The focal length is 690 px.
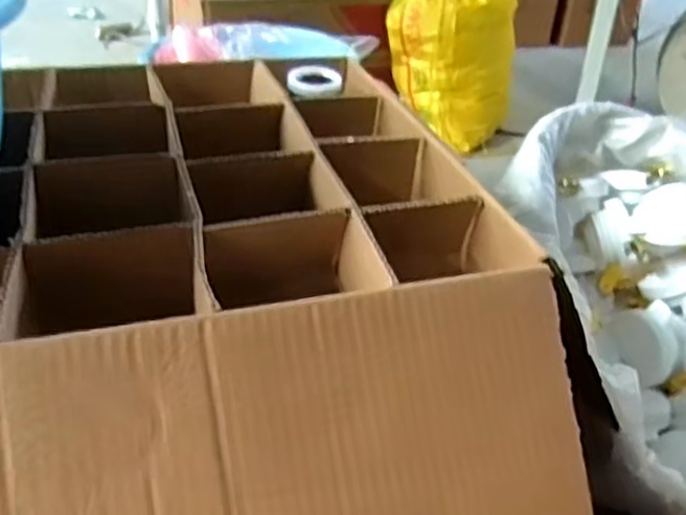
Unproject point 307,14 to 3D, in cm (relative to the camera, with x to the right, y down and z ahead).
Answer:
(-11.4, -78.6, 223.0)

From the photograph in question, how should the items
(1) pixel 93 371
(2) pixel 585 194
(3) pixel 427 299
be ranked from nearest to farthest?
(1) pixel 93 371 → (3) pixel 427 299 → (2) pixel 585 194

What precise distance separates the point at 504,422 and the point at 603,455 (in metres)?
0.217

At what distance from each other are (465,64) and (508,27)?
6.80 inches

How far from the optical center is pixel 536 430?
442 mm

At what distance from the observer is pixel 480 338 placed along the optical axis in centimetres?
43.8

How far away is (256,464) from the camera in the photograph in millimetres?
385

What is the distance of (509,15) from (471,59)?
0.196 metres

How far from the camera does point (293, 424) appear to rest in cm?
39.4

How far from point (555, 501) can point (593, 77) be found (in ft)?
6.197

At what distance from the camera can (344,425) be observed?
1.326ft

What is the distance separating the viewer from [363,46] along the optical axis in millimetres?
1115

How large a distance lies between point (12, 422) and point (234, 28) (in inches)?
34.66

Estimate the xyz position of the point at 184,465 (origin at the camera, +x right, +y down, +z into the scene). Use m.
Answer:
(-0.086, 0.113, 0.374)

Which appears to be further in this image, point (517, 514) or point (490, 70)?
point (490, 70)

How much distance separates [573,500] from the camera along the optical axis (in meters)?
0.440

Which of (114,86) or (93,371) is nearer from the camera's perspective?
(93,371)

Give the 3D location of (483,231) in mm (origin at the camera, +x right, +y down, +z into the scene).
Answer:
(111, -20, 549)

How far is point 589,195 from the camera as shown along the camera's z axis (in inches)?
35.32

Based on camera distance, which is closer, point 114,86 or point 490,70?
point 114,86

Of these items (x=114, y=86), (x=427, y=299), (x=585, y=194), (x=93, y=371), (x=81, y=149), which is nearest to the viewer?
(x=93, y=371)

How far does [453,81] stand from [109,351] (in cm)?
198.0

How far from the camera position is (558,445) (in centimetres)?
44.4
